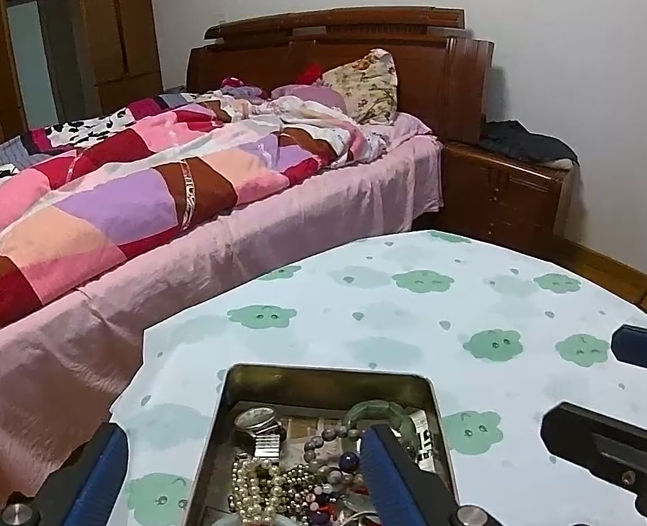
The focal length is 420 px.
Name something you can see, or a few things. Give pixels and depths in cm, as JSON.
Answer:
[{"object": "round table", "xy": [499, 300], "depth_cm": 45.8}, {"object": "tin box", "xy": [433, 427], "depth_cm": 27.0}]

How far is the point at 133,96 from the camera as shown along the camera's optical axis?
314.4 cm

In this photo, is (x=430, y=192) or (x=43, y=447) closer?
(x=43, y=447)

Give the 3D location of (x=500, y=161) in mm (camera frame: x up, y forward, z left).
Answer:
(424, 1596, -730)

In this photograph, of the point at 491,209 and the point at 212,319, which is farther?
the point at 491,209

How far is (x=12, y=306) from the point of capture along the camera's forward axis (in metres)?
0.637

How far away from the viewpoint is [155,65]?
3.239m

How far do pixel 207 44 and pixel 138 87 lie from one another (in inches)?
29.79

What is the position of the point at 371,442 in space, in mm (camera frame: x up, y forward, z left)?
(-49, 110, -15)

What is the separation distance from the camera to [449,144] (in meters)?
1.765

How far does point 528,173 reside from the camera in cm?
151.8

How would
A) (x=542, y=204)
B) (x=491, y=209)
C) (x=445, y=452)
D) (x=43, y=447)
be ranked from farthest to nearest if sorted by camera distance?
(x=491, y=209), (x=542, y=204), (x=43, y=447), (x=445, y=452)

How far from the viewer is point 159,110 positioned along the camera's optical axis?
7.025 feet

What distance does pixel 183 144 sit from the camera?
4.017ft

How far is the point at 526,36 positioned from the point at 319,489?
205.8 centimetres

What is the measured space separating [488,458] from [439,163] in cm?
160.6

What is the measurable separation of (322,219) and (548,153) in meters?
1.087

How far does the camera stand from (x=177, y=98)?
2267mm
